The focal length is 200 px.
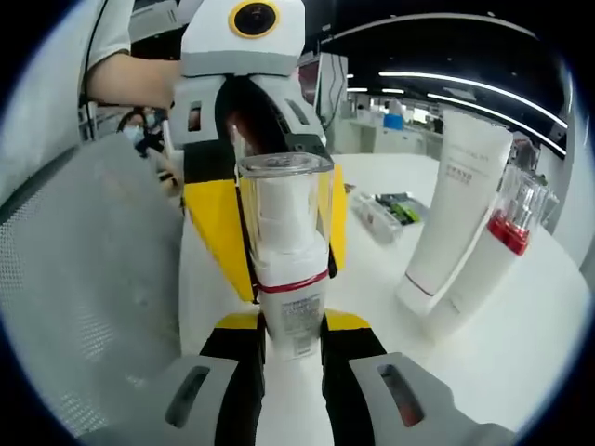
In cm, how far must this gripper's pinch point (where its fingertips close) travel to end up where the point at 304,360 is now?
5.7

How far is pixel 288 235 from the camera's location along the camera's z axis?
63mm

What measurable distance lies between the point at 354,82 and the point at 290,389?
5799 mm

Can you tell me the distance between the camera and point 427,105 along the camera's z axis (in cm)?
353.1

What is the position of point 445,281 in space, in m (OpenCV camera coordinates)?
(0.127, 0.048, 0.124)

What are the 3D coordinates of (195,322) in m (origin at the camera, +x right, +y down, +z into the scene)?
(-0.095, 0.096, 0.157)

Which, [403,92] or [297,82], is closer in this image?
[297,82]

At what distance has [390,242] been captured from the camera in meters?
0.264

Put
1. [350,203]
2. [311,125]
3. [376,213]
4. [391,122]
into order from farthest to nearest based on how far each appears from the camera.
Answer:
1. [391,122]
2. [350,203]
3. [376,213]
4. [311,125]

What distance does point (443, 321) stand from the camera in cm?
14.5

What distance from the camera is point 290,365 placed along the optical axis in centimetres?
13.0

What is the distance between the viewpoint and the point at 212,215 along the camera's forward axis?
67 millimetres

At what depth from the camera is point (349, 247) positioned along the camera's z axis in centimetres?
25.8

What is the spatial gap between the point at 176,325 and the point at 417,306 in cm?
25.2

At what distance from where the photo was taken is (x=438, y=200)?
126mm

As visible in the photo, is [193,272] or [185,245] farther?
[185,245]

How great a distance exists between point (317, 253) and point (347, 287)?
0.496 feet

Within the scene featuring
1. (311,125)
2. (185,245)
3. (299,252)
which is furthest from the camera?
(185,245)

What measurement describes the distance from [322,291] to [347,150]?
3857 millimetres

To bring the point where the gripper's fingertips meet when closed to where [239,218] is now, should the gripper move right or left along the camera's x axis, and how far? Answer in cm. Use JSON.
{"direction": "left", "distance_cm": 3.1}

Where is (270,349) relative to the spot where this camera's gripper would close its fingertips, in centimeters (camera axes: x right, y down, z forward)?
(-3.2, 5.1, 1.4)

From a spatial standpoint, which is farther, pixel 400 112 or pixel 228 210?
pixel 400 112

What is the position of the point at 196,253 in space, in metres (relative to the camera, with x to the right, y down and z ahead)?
(-0.133, 0.040, 0.245)

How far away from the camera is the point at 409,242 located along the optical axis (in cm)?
26.4

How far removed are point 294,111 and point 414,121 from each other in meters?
5.596

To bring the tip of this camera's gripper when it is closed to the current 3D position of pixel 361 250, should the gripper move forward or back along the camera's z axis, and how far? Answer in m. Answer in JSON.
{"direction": "forward", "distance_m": 0.125}

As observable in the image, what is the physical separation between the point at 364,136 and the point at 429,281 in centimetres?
363.8
